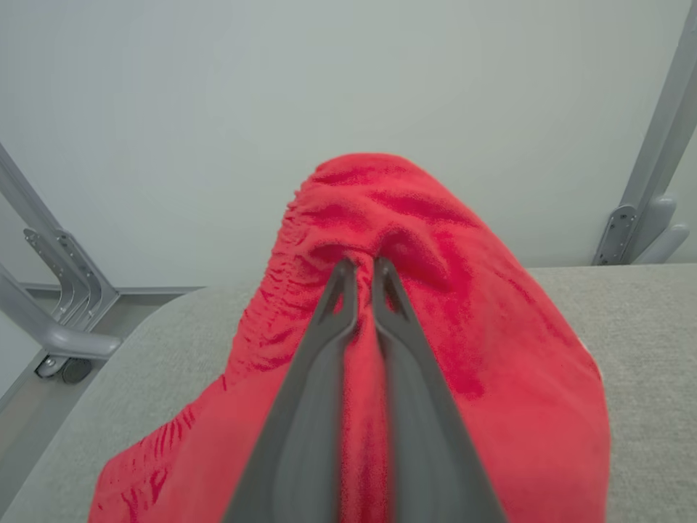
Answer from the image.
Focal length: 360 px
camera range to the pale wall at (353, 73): 36.3 centimetres
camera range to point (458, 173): 44.1 centimetres
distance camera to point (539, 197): 46.2 centimetres
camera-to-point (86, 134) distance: 45.3 centimetres
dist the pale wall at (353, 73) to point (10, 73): 41.2 centimetres
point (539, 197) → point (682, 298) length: 26.9 centimetres
